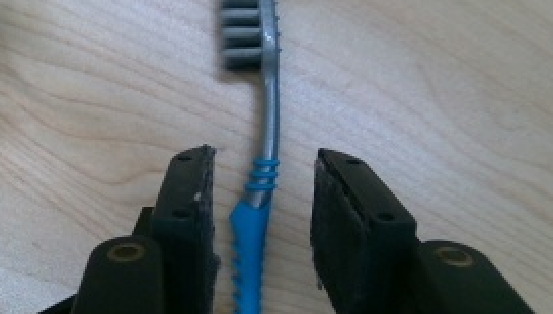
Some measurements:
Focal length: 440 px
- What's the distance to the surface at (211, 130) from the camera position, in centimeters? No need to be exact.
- 13 centimeters.
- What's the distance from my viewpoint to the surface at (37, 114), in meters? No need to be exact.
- The camera is 0.12 meters from the surface at (37, 114).
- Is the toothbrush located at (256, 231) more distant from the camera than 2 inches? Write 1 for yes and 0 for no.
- 1
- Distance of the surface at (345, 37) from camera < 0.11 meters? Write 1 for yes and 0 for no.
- 0
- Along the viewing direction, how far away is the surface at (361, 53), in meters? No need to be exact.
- It's 0.15 meters away.
